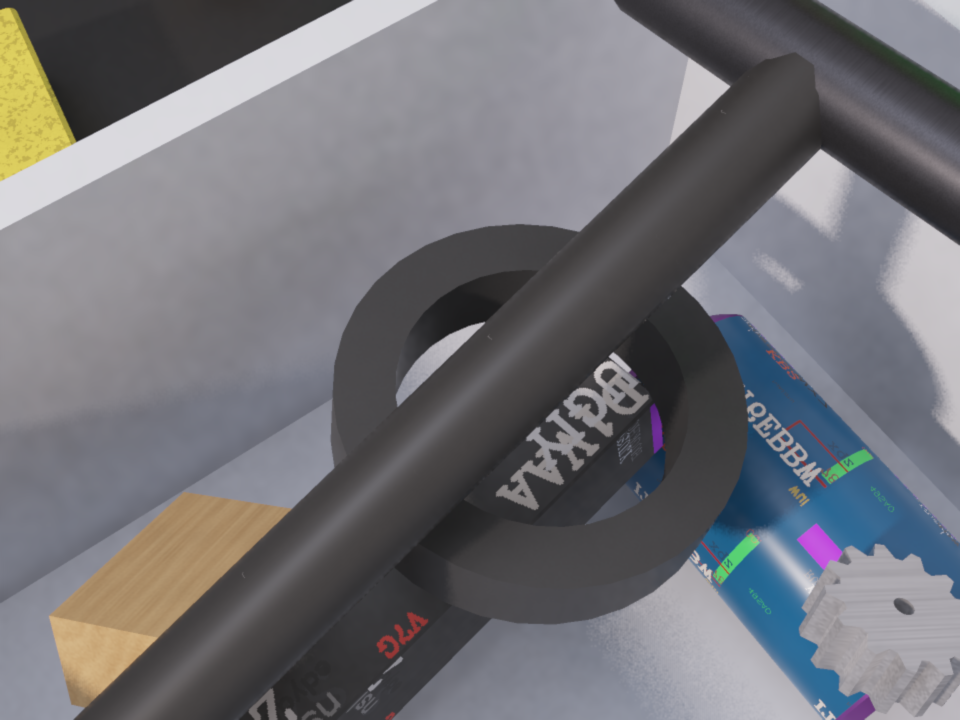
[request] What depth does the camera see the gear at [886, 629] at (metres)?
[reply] 0.31
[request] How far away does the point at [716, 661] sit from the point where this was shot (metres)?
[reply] 0.40
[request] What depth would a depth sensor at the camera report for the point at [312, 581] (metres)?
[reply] 0.26
